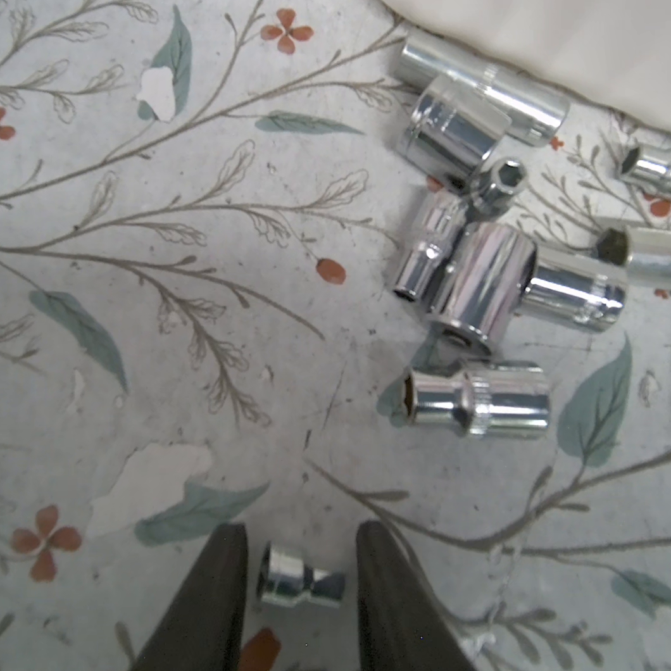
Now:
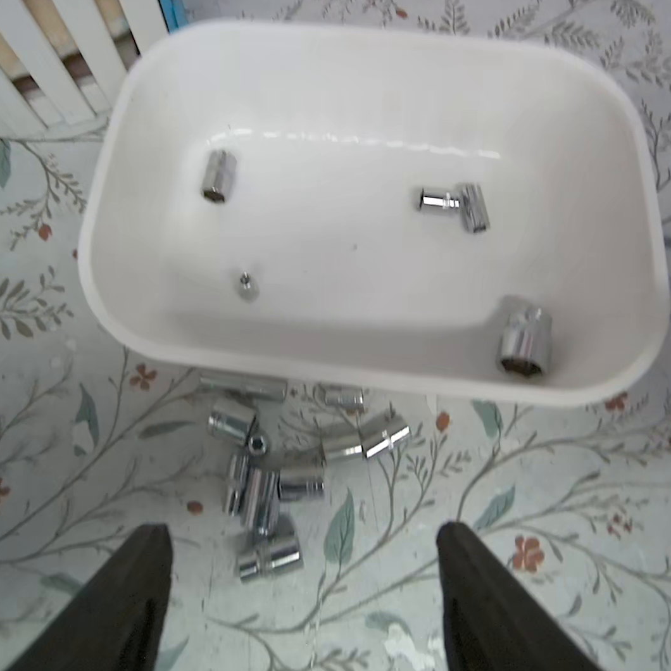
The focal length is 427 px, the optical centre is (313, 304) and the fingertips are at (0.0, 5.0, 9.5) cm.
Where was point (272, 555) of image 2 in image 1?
[490, 394]
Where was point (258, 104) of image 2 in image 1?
out of view
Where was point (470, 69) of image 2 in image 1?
out of view
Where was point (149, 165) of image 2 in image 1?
out of view
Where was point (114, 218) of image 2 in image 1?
out of view
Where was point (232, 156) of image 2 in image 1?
out of view
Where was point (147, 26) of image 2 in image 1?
out of view
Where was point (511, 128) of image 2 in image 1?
out of view
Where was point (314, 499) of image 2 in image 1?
[574, 326]
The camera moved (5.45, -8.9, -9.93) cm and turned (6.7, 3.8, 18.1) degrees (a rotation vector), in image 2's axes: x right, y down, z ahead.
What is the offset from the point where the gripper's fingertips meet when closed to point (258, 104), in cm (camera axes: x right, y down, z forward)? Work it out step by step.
Match in image 1: out of view, so can't triangulate
Depth by eye ≈ 24.5 cm
Right of the camera ≈ -3.1 cm
Down from the camera ≈ -10.7 cm
From the fingertips = (right, down, depth) - fingertips = (-3.1, -10.7, 24.5) - (0.0, 5.0, 9.5) = (-3.1, -15.7, 15.0) cm
If I closed now, would that point be between the fingertips? no
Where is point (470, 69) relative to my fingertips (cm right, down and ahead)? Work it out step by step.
Match in image 1: out of view, so can't triangulate
Depth by eye ≈ 21.5 cm
Right of the camera ≈ 8.0 cm
Down from the camera ≈ -11.1 cm
From the fingertips = (right, down, depth) - fingertips = (8.0, -11.1, 21.5) - (0.0, 5.0, 9.5) = (8.0, -16.1, 12.0) cm
If I closed now, would that point be between the fingertips? no
